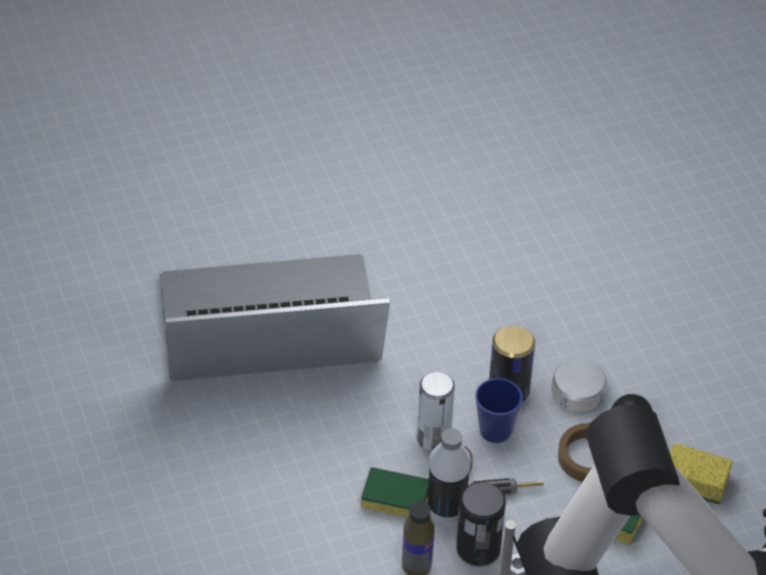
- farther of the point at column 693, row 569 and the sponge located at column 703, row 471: the sponge located at column 703, row 471
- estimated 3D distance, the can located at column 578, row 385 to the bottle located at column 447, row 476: 1 foot
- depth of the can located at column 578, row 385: 11 feet
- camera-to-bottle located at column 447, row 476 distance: 10 feet
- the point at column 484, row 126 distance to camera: 12 feet
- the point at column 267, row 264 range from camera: 11 feet
